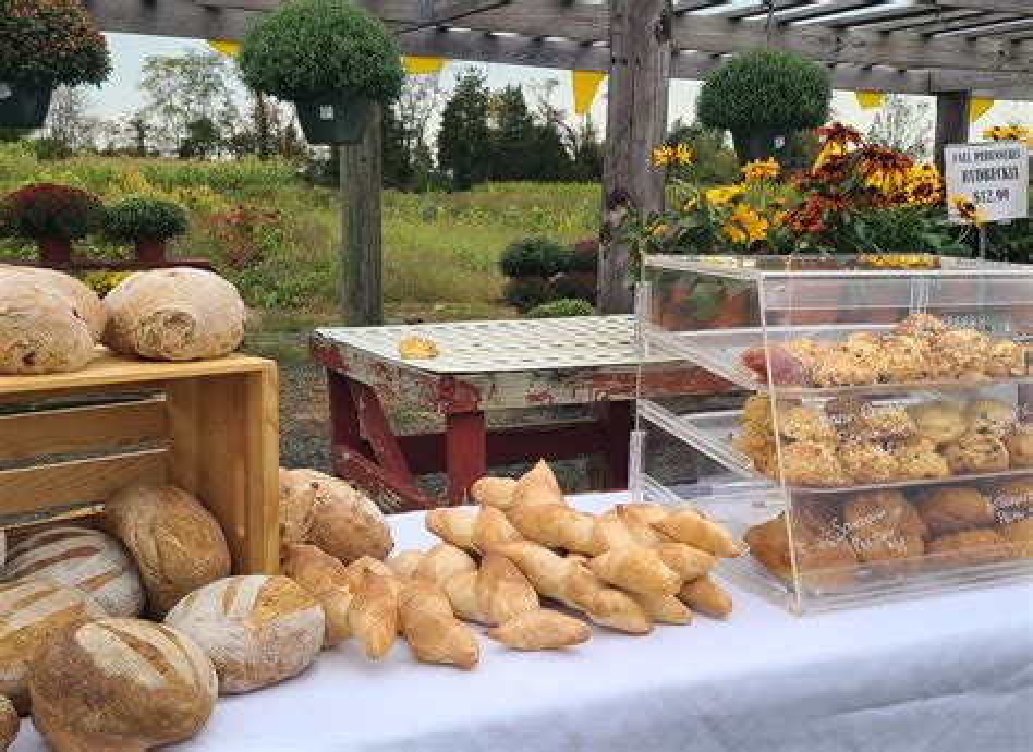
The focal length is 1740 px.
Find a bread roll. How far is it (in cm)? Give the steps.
Location: (120, 687)
Edges: (31, 692), (216, 681)
Size in pixels = √((216 - 31)² + (692 - 681)²) = 185 px
Actual size ≈ 22.7 cm
Depth = focal length · actual size / size in pixels = 1740 · 22.7 / 185 = 213.5 cm
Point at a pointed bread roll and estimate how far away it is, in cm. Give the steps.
Location: (541, 631)
Edges: (489, 633), (589, 631)
Size in pixels = √((589 - 489)² + (633 - 631)²) = 100 px
Actual size ≈ 14.1 cm
Depth = focal length · actual size / size in pixels = 1740 · 14.1 / 100 = 245.3 cm
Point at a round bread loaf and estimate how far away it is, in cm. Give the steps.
Location: (253, 628)
Edges: (166, 617), (321, 639)
Size in pixels = √((321 - 166)² + (639 - 617)²) = 157 px
Actual size ≈ 20.9 cm
Depth = focal length · actual size / size in pixels = 1740 · 20.9 / 157 = 231.6 cm
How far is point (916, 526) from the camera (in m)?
2.736
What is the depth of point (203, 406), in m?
2.670
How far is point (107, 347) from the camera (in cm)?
251.1
